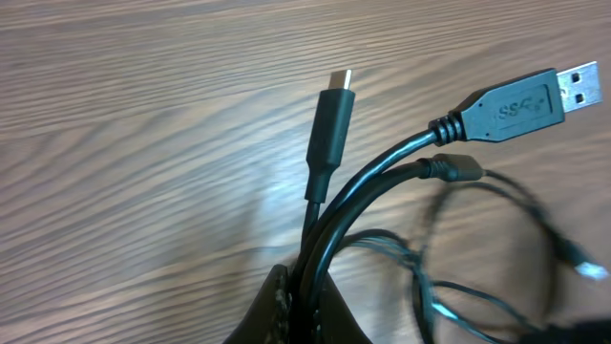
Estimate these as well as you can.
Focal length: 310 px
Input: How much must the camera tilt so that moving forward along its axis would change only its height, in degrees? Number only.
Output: 16
